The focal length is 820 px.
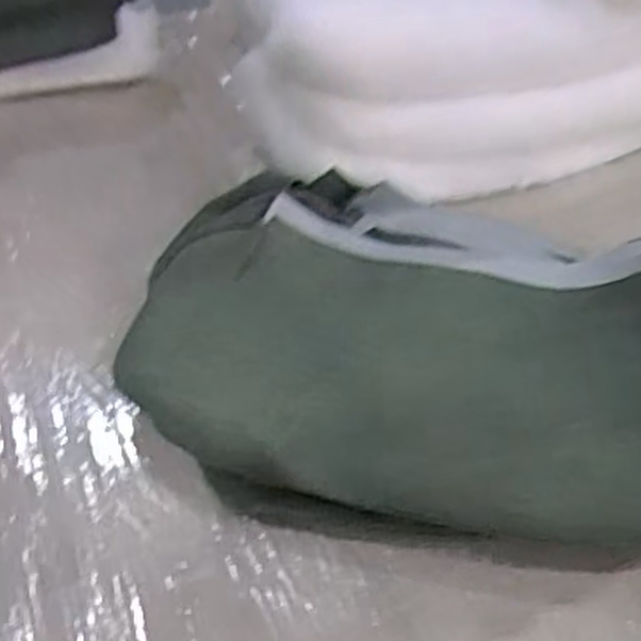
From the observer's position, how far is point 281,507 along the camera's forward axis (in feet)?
1.78

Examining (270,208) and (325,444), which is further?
(270,208)

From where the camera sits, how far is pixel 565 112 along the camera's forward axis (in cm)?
76.1

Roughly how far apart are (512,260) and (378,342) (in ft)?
0.51

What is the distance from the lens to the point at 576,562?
490mm

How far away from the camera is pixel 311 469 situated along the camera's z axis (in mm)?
539

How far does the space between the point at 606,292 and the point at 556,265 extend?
60 mm

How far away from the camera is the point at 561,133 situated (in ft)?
2.54

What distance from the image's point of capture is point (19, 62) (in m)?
0.94

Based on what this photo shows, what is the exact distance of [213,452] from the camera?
22.43 inches

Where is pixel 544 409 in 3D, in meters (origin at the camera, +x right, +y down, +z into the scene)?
(0.159, 0.062, 0.562)

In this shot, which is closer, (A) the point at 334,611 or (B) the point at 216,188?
(A) the point at 334,611

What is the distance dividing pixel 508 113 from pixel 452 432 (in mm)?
334

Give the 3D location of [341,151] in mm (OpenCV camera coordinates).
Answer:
(22, -145, 759)

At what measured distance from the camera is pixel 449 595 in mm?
491

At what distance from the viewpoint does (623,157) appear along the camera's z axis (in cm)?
81.6

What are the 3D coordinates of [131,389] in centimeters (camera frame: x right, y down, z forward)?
(-13.1, 5.1, 60.2)

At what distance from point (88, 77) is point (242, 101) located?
21.9cm

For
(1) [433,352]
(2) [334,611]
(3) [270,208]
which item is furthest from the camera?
(3) [270,208]

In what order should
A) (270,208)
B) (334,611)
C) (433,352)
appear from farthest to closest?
(270,208) > (433,352) > (334,611)

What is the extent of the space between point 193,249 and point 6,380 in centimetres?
17.2

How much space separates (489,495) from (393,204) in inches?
12.60

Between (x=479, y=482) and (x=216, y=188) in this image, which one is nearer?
(x=479, y=482)
